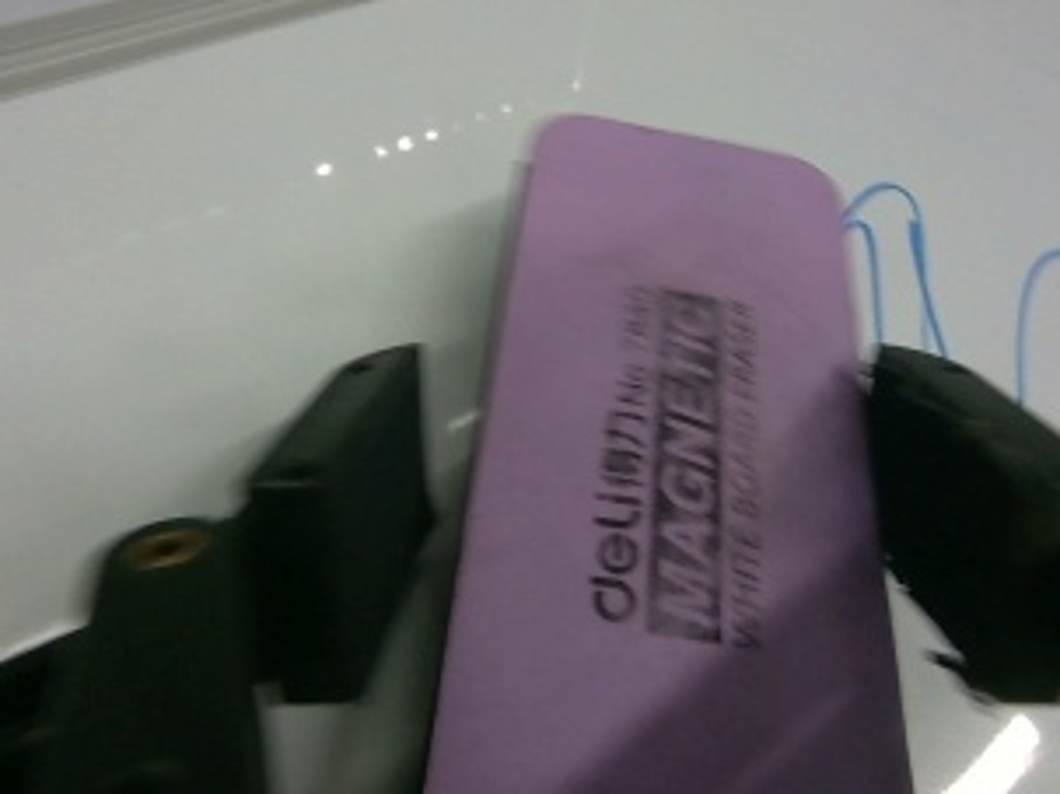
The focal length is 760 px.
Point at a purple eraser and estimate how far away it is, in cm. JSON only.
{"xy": [669, 659], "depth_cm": 7.4}
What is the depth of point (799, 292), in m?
0.10
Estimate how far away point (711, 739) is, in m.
0.07
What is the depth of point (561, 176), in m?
0.10
